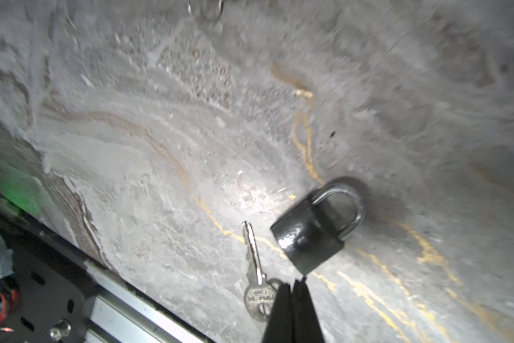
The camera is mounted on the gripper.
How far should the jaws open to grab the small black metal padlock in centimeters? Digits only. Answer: 3
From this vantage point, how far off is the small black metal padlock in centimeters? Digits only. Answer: 14
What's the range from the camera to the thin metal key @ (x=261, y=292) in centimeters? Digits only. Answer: 16
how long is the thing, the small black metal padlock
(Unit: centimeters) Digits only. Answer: 5
